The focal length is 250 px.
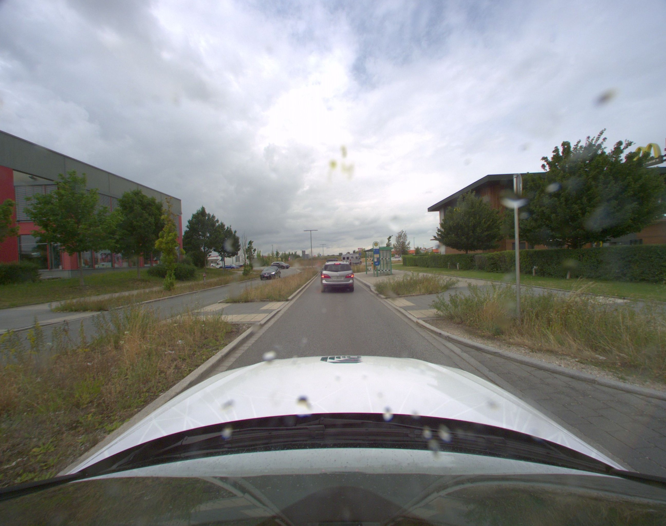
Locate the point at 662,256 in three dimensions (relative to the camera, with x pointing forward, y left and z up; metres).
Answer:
(8.64, -11.27, 0.16)

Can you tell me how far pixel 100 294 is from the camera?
16.0 meters

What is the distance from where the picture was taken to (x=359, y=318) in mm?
6698

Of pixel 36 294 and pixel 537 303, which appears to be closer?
pixel 537 303

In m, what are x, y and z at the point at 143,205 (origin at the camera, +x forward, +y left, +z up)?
(22.11, 17.25, 4.93)

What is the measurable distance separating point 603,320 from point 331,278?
31.2 feet

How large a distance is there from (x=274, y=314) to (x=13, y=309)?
1362 cm

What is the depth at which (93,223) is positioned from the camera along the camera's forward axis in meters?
16.5

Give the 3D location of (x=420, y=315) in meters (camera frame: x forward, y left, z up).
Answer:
(6.59, -2.18, -1.40)

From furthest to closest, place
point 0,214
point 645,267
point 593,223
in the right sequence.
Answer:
point 0,214
point 593,223
point 645,267

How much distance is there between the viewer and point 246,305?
945 cm

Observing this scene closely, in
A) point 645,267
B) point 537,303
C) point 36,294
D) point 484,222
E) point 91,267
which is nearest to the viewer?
point 537,303

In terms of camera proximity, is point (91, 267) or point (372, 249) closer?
point (372, 249)

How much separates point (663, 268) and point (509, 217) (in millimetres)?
6173

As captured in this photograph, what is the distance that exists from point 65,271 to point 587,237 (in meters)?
38.9

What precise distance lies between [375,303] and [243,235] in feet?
83.6

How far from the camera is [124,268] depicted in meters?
29.3

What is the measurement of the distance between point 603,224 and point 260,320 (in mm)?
13641

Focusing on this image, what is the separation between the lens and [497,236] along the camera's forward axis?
20756 mm

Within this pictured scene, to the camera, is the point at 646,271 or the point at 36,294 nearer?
the point at 646,271

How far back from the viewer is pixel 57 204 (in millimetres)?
16184

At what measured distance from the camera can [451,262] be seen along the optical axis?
24095 mm

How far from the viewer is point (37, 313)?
9902 millimetres
